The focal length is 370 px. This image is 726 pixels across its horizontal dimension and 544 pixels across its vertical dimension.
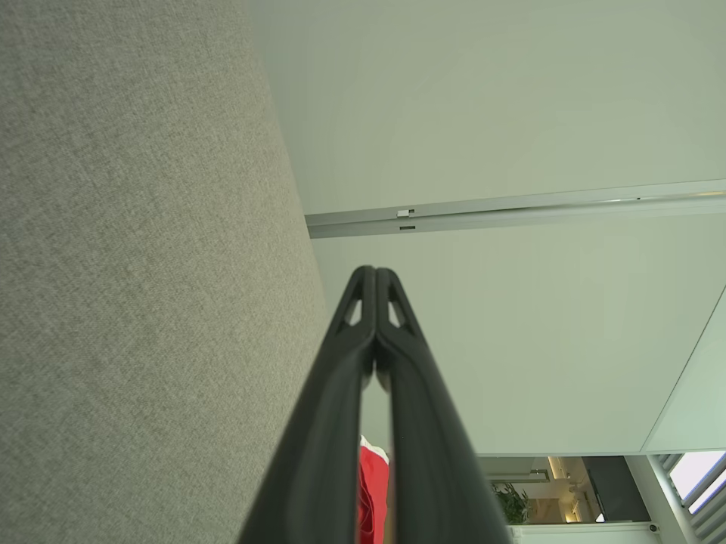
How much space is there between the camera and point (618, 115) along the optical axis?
62.0cm

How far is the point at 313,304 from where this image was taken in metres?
0.43

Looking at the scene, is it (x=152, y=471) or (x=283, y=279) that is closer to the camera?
(x=152, y=471)

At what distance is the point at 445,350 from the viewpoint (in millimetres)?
969

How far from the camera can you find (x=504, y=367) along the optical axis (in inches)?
38.98

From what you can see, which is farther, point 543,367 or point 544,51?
point 543,367

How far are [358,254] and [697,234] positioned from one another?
2.290 feet

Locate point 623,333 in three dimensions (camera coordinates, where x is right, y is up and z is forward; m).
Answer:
(0.639, -0.152, 0.903)

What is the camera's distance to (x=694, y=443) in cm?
114.1

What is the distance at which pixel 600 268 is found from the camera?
2.607 feet

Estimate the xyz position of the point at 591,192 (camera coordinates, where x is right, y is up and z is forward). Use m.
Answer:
(0.432, 0.150, 0.693)

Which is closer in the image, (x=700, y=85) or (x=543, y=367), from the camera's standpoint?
(x=700, y=85)

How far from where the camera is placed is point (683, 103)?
603mm

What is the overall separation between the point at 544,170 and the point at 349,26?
422mm

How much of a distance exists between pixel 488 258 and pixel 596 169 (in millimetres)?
261

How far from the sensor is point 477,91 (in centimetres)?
59.9

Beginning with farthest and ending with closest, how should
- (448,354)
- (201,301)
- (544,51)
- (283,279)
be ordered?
1. (448,354)
2. (544,51)
3. (283,279)
4. (201,301)

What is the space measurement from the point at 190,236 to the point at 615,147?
735 mm

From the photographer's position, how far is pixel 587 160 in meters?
0.67

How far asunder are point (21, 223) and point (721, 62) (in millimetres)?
896

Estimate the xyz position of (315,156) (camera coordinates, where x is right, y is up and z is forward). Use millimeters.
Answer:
(-86, 212, 675)

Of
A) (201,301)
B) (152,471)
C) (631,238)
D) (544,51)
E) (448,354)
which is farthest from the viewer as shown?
(448,354)

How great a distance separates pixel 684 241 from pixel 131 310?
0.96 metres
